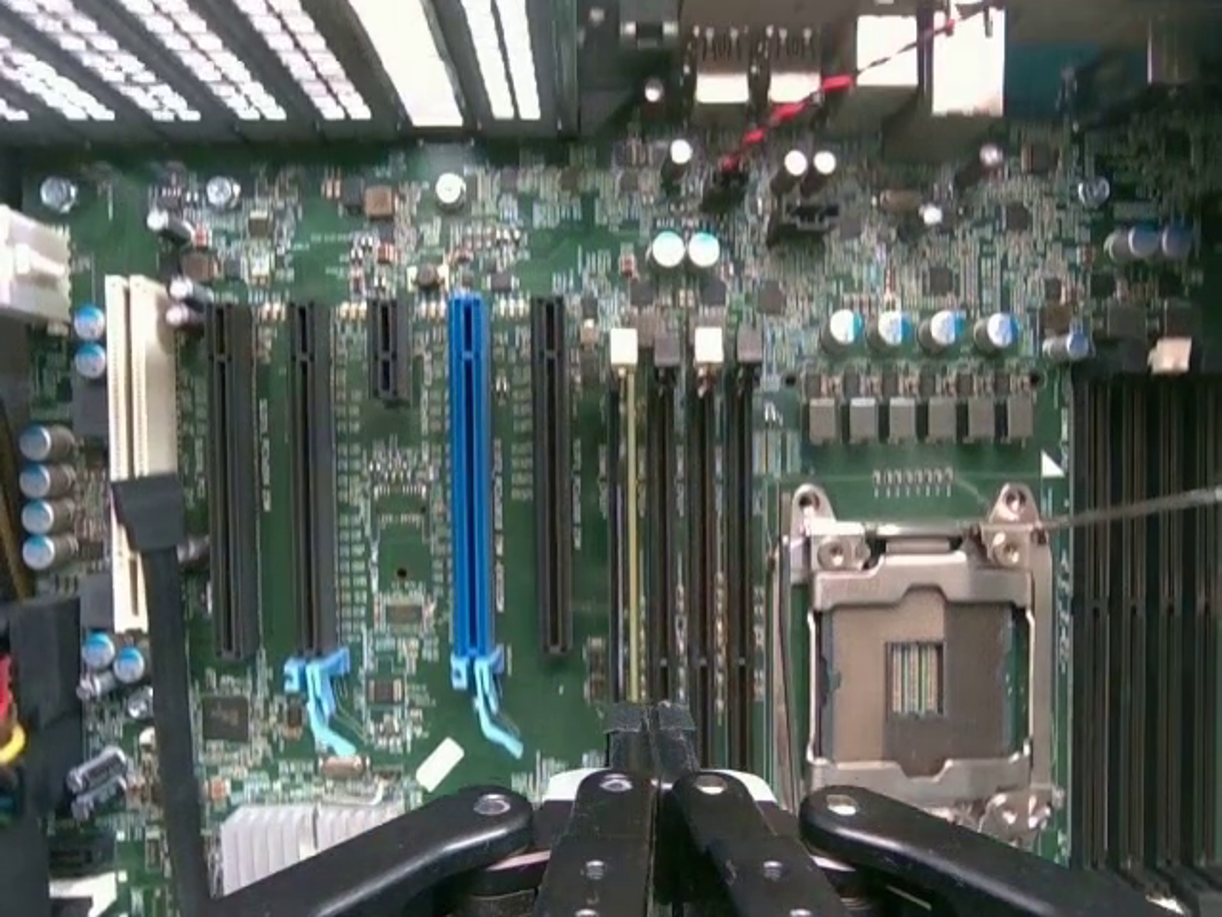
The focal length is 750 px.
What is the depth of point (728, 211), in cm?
19.6
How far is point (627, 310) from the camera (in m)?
0.196
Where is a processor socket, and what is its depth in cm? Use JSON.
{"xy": [930, 612], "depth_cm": 19.7}
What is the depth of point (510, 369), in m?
0.196
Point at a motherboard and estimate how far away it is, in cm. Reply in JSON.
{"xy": [548, 434], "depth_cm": 19.1}
